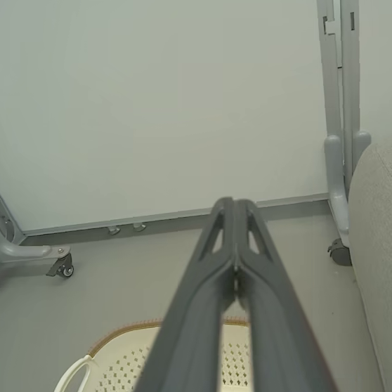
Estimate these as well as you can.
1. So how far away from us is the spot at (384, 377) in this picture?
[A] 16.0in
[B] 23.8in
A
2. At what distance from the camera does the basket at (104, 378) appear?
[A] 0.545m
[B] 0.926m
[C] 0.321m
A
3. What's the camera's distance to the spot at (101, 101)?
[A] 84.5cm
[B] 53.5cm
A
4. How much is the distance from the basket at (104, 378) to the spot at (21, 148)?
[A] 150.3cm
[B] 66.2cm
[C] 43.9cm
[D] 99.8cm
B
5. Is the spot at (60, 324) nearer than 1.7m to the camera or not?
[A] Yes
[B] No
A
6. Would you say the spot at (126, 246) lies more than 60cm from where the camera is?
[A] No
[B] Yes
B
